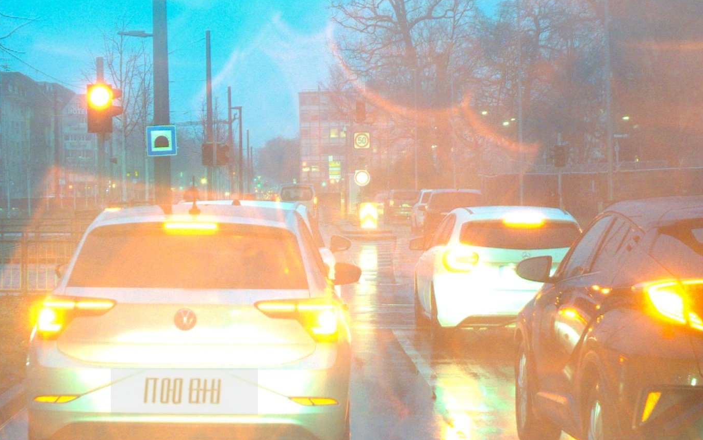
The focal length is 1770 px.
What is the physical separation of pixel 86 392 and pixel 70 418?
0.48 ft

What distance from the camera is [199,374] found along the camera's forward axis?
882 centimetres

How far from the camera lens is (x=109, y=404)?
8.80 meters

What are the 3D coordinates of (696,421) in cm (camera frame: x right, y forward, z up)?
(146, 752, -85)

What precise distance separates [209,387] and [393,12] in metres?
47.4

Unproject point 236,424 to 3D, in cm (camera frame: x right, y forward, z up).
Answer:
(-57, 877, -101)

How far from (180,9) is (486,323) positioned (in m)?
19.1

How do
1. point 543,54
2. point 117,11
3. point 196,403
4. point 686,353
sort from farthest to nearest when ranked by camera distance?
point 117,11 → point 543,54 → point 196,403 → point 686,353

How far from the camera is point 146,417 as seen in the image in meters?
8.75

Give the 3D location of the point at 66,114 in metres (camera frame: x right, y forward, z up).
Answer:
(-5.71, 35.27, 2.09)

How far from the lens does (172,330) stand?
348 inches

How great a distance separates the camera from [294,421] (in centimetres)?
882

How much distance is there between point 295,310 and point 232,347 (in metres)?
0.37

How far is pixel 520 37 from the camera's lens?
17.4 m

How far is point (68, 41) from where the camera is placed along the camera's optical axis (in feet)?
115

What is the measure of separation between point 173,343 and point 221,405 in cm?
39

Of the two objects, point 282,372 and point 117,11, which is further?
point 117,11

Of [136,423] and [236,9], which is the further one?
[236,9]

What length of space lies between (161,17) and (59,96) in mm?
2551

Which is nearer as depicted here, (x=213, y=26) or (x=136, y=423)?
(x=136, y=423)

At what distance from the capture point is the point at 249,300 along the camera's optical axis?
8.84m

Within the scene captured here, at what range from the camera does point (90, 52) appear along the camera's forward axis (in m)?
35.2

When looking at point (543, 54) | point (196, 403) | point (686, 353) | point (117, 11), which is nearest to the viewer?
point (686, 353)
